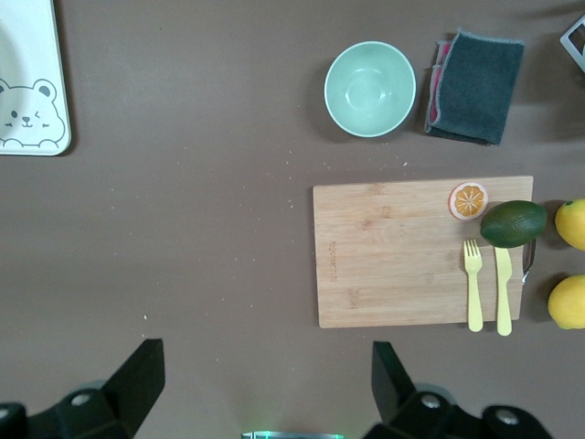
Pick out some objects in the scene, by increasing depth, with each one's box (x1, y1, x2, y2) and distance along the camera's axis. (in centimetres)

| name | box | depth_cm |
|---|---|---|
| green avocado | [480, 200, 547, 248] | 47.8 |
| dark green cloth | [425, 30, 524, 145] | 49.0 |
| mint green bowl | [324, 41, 416, 137] | 50.4 |
| orange citrus slice | [449, 182, 488, 220] | 52.8 |
| white bear tray | [0, 0, 71, 155] | 53.2 |
| yellow fork | [463, 240, 484, 332] | 54.0 |
| yellow knife | [495, 247, 512, 336] | 54.8 |
| wooden cutting board | [314, 176, 533, 327] | 55.5 |

